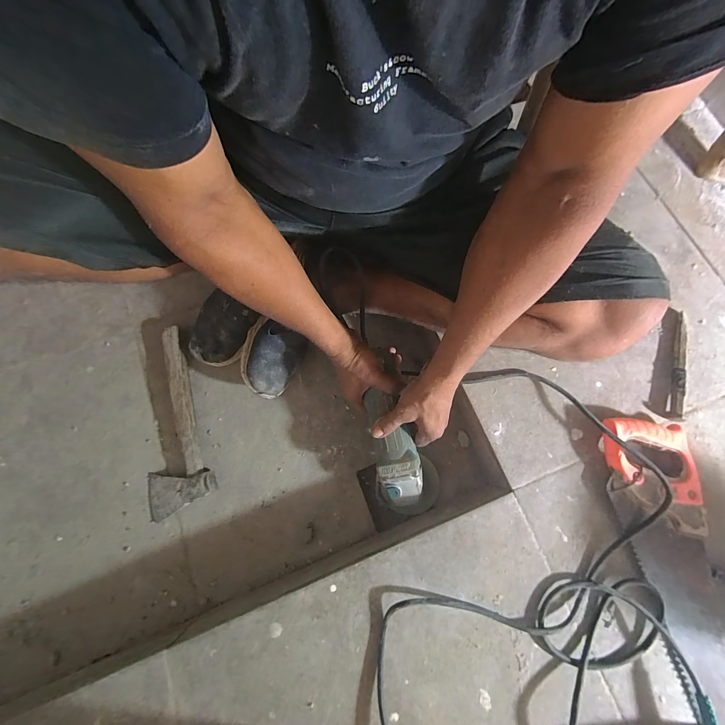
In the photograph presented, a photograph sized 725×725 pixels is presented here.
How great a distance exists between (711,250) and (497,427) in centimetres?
51.9

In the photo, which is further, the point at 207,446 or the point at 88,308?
the point at 88,308

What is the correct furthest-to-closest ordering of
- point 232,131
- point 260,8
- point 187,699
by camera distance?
point 187,699 > point 232,131 > point 260,8

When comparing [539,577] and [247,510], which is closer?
[539,577]

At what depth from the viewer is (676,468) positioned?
45.6 centimetres

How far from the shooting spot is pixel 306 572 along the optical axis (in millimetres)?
503

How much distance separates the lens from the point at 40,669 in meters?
0.457

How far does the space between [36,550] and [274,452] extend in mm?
391

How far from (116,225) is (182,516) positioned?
444 millimetres

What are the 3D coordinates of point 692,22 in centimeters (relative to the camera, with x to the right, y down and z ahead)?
(17.0, -17.6, 16.4)

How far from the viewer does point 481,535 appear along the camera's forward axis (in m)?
0.443

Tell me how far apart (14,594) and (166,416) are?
1.069ft

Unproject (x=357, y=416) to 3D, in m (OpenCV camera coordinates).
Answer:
(-0.009, 0.097, 0.575)

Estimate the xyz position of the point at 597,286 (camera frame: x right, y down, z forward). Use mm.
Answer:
(261, -84, 354)

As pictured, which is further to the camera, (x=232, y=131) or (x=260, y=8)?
(x=232, y=131)

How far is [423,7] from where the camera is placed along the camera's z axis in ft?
0.499

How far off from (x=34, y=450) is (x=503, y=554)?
0.769 meters

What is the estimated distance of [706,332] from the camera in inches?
20.67

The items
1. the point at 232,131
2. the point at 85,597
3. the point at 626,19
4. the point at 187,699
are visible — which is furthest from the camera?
the point at 85,597

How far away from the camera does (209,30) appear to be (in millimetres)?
153

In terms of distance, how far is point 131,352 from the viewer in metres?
0.592

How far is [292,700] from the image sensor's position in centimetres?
39.2

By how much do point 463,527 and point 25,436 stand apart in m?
0.737
